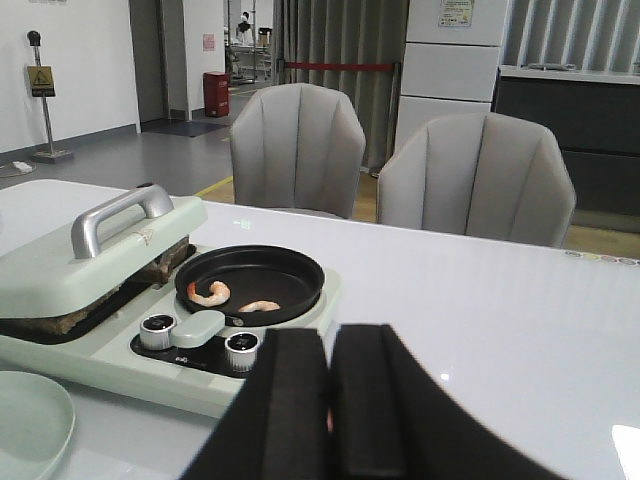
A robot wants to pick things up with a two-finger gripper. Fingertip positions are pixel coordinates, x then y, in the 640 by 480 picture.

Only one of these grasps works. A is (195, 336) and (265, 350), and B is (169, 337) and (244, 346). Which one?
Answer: B

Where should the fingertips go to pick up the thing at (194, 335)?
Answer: [[160, 366], [233, 334]]

